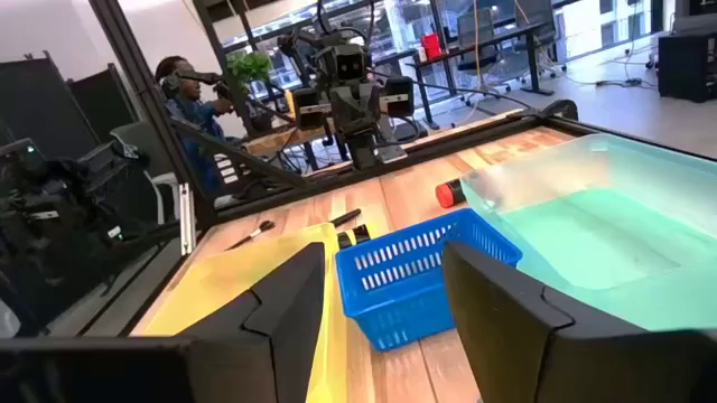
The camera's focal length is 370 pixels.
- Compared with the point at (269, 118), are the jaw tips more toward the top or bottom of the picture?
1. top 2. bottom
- 2.
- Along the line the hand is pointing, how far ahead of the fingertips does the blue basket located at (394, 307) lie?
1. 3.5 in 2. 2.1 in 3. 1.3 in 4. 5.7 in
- 4.
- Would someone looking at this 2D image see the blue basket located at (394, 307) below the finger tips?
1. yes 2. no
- 1.
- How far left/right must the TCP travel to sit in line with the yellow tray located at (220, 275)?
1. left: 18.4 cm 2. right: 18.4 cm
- 1.
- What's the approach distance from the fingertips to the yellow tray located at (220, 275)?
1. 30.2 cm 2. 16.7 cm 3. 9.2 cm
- 1.
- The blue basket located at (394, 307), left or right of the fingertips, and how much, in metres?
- right: 0.020 m
